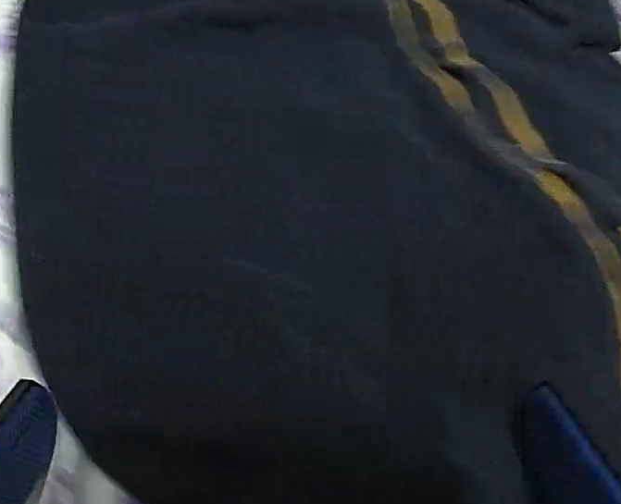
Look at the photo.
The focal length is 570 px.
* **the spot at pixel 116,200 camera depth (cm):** 13.0
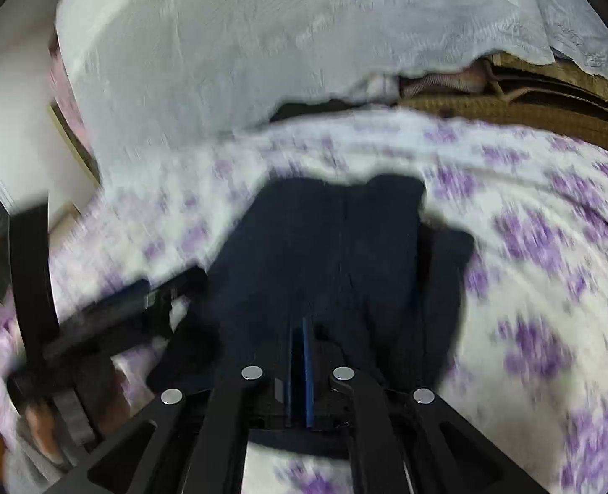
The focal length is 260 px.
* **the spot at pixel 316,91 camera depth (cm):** 46.0
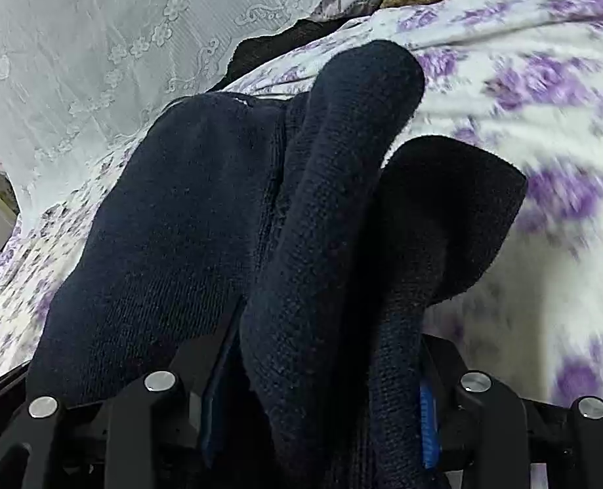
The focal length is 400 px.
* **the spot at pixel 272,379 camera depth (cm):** 8.3
